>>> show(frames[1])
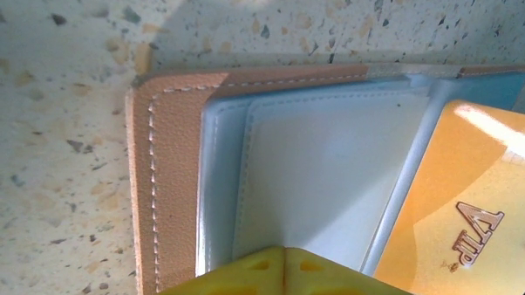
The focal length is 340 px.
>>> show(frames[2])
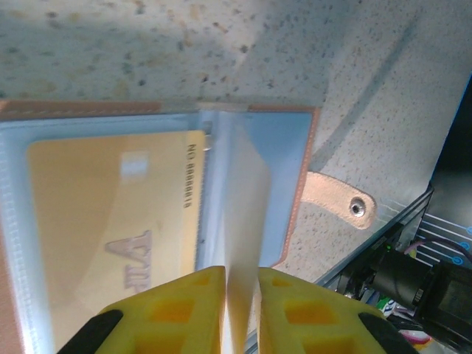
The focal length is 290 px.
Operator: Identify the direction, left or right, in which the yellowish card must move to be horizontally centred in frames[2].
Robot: Right.
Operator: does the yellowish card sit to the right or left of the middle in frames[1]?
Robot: Right.
